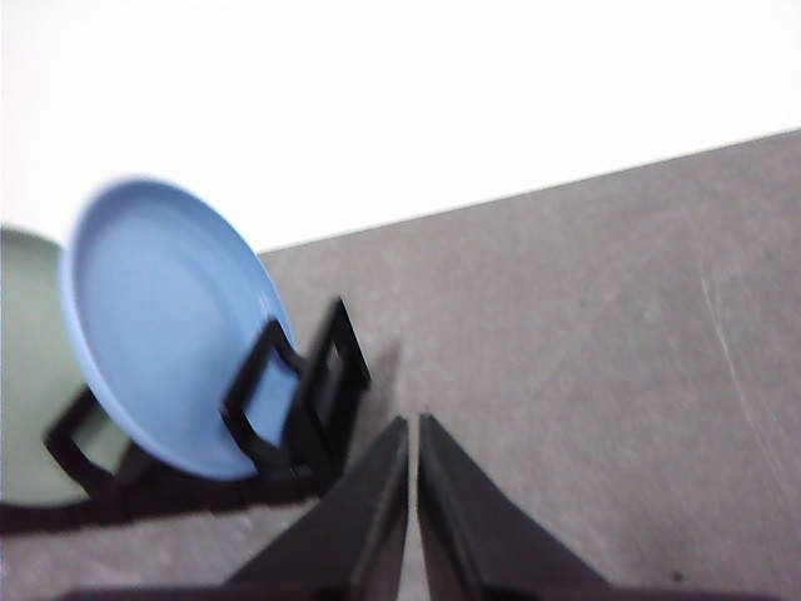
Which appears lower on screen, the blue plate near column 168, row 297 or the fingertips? The fingertips
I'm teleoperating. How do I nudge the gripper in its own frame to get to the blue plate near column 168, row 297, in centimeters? Left: 16.2 cm; down: 6.4 cm; forward: 24.9 cm
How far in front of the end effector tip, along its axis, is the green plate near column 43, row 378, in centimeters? ~25.8 cm
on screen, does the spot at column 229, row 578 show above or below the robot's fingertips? Below
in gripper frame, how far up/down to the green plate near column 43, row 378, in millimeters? Down: 131 mm
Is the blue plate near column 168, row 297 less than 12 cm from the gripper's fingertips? No
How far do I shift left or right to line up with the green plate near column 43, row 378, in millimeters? Left: 266 mm
